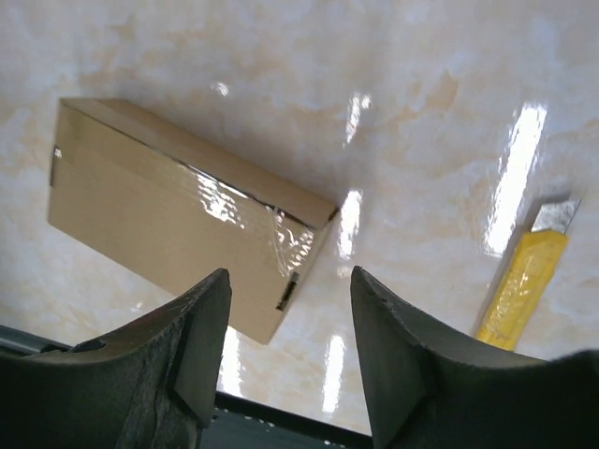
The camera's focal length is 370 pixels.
Operator: To grasp the box, what opening width is needed, in centimeters?
Robot: About 10.2 cm.
Operator: Looking at this photo, what's the depth of the box, in centimeters?
Robot: 22.3 cm, roughly.
Operator: How long is the box in reality, in centimeters?
Robot: I'd guess 18.1 cm.
